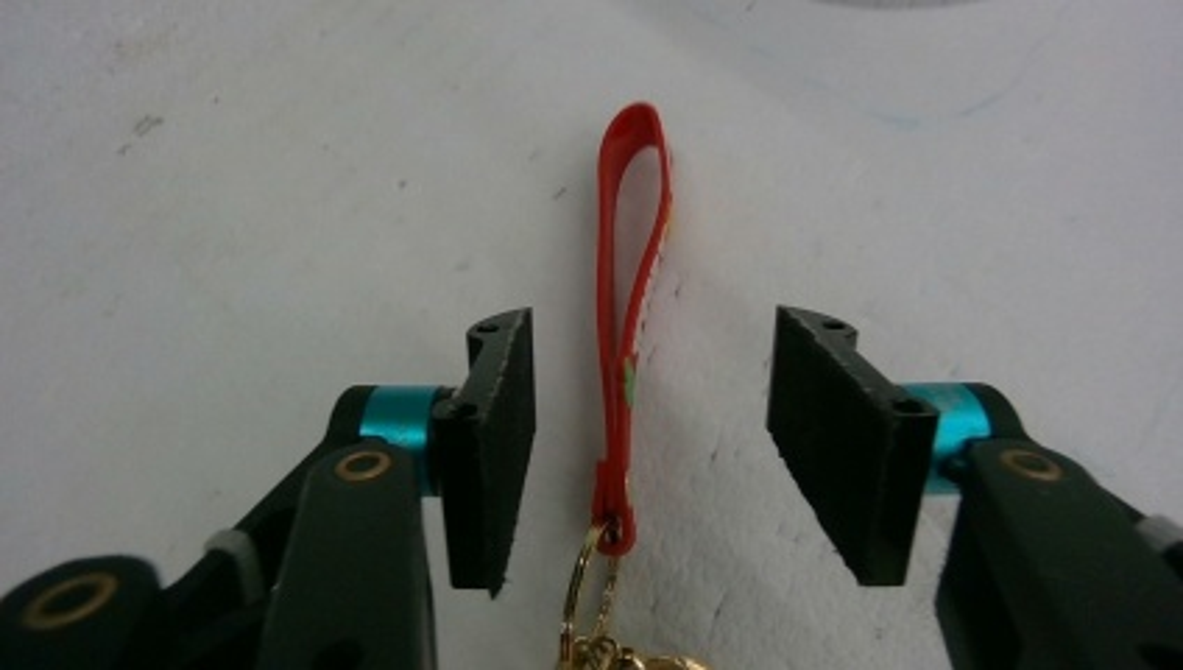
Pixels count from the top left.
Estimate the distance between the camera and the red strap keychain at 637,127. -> 166 millimetres
